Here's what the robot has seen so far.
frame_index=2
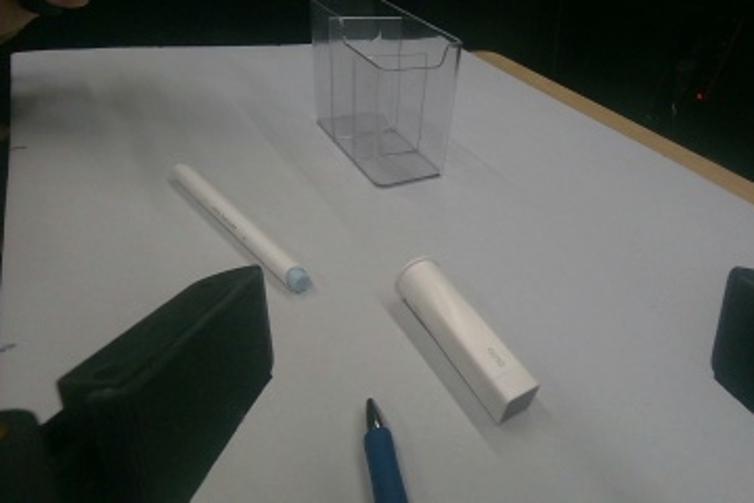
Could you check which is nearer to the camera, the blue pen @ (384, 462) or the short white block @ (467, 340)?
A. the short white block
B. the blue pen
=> B
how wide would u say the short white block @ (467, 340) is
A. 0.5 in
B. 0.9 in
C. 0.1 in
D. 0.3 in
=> B
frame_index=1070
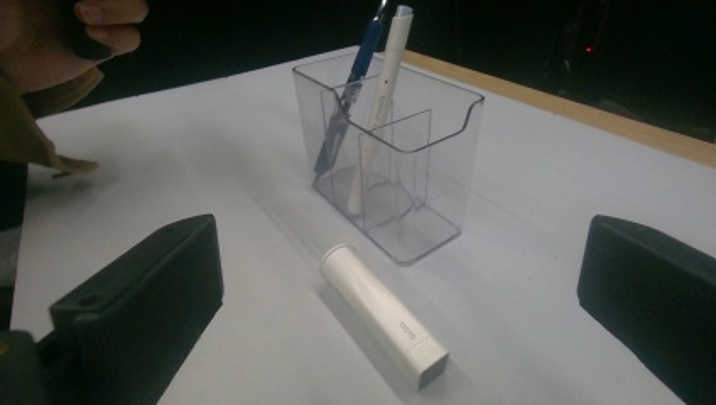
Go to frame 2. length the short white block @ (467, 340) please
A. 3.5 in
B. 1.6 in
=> A
